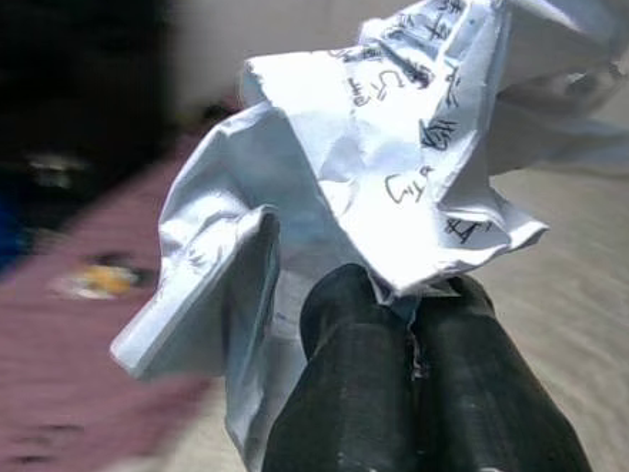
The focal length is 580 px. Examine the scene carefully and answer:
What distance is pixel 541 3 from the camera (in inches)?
3.56

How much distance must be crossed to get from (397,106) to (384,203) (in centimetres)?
2.1

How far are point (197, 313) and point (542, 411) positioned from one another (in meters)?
0.06

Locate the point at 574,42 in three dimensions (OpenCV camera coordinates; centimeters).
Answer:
(4.2, -3.2, 9.4)

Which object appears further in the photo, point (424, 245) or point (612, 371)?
point (612, 371)

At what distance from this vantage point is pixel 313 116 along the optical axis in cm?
10.5

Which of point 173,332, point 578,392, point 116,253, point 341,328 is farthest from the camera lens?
point 116,253

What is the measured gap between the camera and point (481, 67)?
0.307 feet

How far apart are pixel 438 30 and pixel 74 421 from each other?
0.57 metres

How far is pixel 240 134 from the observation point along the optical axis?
0.369 ft

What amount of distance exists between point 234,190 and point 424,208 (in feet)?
0.14

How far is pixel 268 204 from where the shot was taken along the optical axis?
11.5cm

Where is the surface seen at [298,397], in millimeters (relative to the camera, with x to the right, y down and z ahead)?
(-2, 19, 67)

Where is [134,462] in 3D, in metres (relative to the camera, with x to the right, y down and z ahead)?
(-0.171, 0.216, 0.556)

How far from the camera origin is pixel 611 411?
0.61m

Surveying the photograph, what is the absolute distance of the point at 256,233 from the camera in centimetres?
11.0

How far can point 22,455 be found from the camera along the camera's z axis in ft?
1.75

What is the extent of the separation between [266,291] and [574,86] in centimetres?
7.0

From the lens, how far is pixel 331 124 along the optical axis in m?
0.10

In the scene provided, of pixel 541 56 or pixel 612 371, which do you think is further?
pixel 612 371

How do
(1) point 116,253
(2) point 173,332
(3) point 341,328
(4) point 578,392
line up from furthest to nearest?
(1) point 116,253, (4) point 578,392, (2) point 173,332, (3) point 341,328

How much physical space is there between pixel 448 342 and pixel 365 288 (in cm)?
2.0

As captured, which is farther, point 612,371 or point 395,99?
point 612,371
